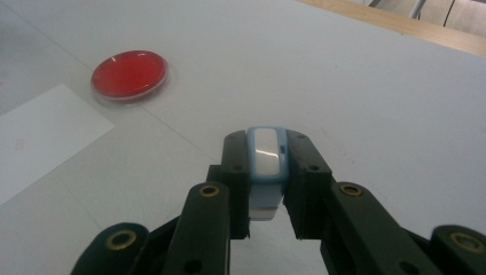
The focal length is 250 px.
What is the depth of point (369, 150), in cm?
21.0
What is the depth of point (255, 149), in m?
0.092
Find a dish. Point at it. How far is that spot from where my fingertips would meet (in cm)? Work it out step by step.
Where the fingertips would meet: at (262, 151), depth ~ 11.2 cm
Dish: at (130, 75), depth ~ 26.2 cm
Ahead = object depth - fingertip depth = 26.2 - 11.2 = 15.0 cm
Right of the fingertips ~ -12.7 cm
Down from the fingertips ~ -7.2 cm
Distance = sqrt(ahead**2 + right**2 + down**2) = sqrt(15.0**2 + (-12.7)**2 + (-7.2)**2) = 20.9 cm
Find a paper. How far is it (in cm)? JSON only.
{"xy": [40, 134], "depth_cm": 22.9}
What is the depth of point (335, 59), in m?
0.291
